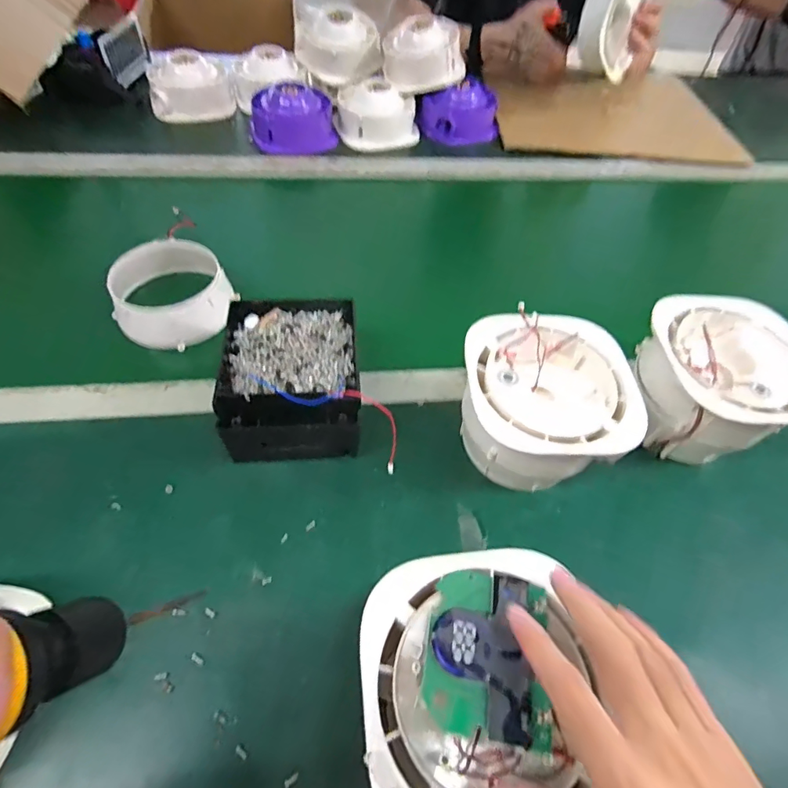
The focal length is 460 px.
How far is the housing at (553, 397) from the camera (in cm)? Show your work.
Endpoints: (521, 303), (520, 490)
Actual span: about 17.0 cm
Apparent span = sqrt((521 - 520)^2 + (490 - 303)^2) = 187 px
Depth = focal length * actual span / apparent span = 460 * 17.0 / 187 = 41.8 cm
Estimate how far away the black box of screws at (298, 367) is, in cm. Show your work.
Endpoints: (285, 299), (285, 460)
Actual span: about 15.2 cm
Apparent span = 460 - 299 = 161 px
Depth = focal length * actual span / apparent span = 460 * 15.2 / 161 = 43.4 cm
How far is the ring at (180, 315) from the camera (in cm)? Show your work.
Endpoints: (110, 296), (237, 296)
Actual span: about 14.2 cm
Apparent span = 237 - 110 = 127 px
Depth = focal length * actual span / apparent span = 460 * 14.2 / 127 = 51.4 cm
